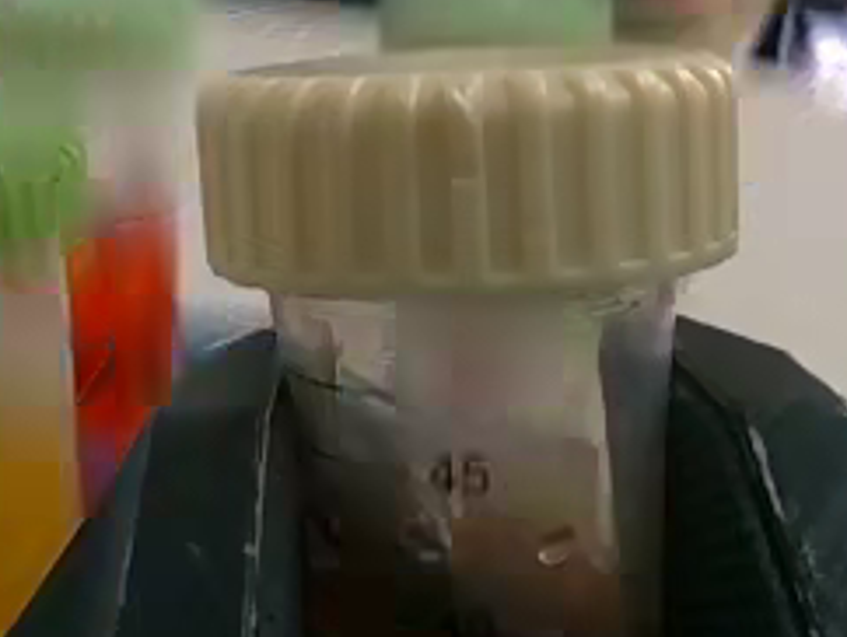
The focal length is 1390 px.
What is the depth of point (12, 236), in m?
0.145
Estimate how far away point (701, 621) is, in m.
0.077
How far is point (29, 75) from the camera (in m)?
0.205
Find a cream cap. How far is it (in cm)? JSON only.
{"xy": [421, 169], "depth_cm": 7.3}
